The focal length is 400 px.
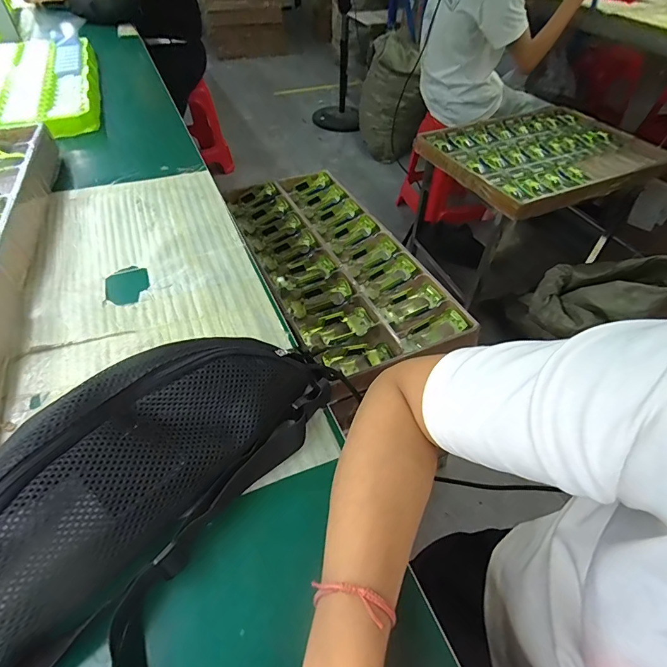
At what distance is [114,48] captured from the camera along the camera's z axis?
1167 millimetres

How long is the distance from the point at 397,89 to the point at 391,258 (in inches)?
58.19

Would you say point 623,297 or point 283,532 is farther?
point 623,297

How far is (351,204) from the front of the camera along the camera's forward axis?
963 mm

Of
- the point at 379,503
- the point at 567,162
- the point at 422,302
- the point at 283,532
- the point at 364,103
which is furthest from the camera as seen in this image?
the point at 364,103

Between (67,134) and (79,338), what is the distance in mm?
521

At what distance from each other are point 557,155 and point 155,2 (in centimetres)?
158.5

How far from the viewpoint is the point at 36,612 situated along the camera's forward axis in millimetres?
232

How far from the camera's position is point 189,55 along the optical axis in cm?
172.1

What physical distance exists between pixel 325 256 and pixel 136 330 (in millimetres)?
486

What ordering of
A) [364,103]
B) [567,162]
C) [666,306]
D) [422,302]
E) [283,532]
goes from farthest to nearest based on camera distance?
1. [364,103]
2. [567,162]
3. [666,306]
4. [422,302]
5. [283,532]

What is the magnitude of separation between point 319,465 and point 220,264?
0.286 m

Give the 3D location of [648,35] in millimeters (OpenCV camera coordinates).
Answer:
(962, -908, 1233)

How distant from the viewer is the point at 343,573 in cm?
23.9

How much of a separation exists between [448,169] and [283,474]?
1076 millimetres

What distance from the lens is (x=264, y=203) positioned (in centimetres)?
96.4

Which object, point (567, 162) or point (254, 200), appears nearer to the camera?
point (254, 200)

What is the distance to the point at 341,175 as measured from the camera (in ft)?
7.051

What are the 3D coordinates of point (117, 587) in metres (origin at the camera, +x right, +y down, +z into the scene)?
(-0.135, 0.158, 0.253)

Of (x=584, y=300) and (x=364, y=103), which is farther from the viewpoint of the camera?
(x=364, y=103)

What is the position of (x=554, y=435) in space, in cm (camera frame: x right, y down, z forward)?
(10.6, 4.9, 19.4)

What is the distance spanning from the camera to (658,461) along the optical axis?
0.156m

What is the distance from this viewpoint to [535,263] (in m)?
1.470
